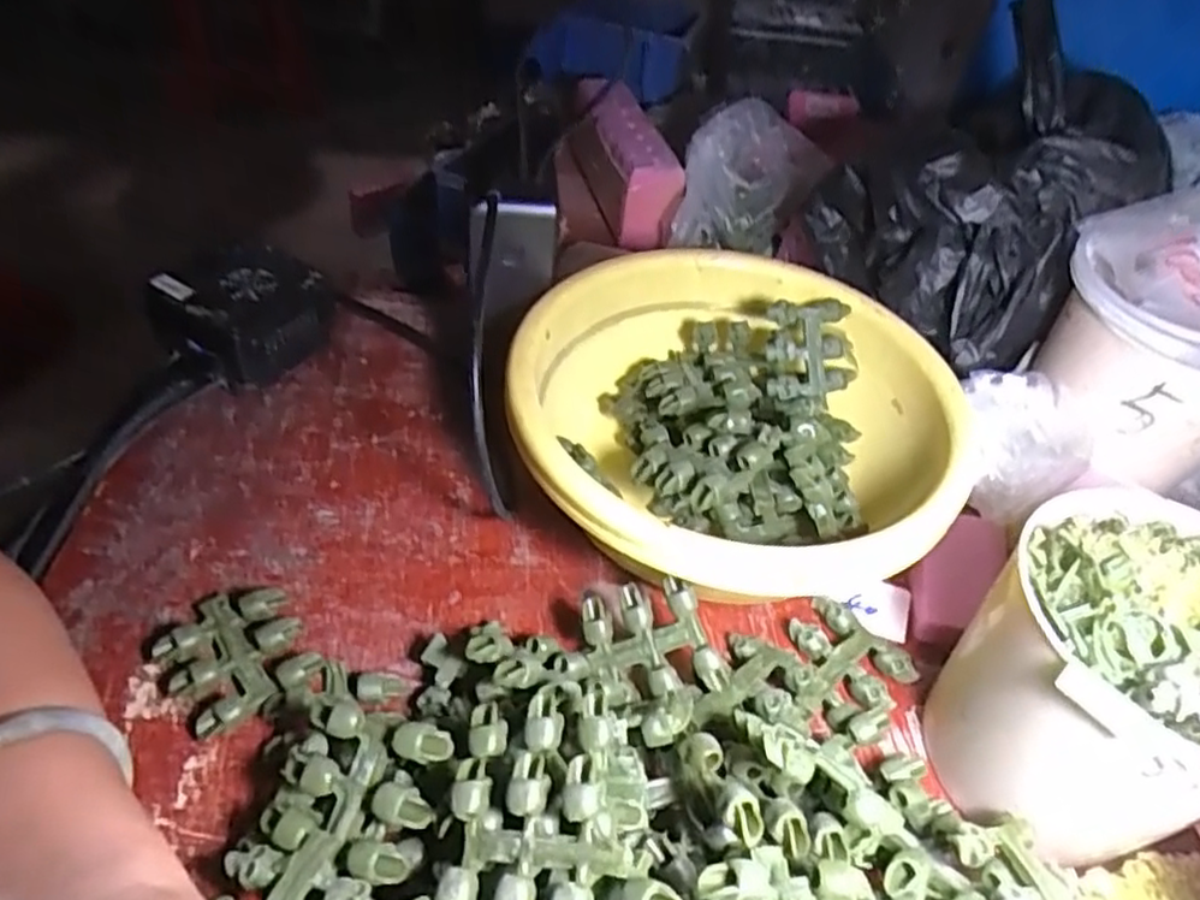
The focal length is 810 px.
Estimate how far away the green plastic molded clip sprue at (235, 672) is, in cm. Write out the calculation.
Endpoints: (164, 691), (300, 620)
True span ≈ 6.7 cm
Apparent span = sqrt((300 - 164)^2 + (691 - 620)^2) = 153 px
Distance from the camera = focal length * true span / apparent span = 810 * 6.7 / 153 = 35.5 cm
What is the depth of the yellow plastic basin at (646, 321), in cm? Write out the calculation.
Endpoints: (506, 421), (974, 421)
True span ≈ 24.4 cm
Apparent span = 974 - 506 = 468 px
Distance from the camera = focal length * true span / apparent span = 810 * 24.4 / 468 = 42.2 cm
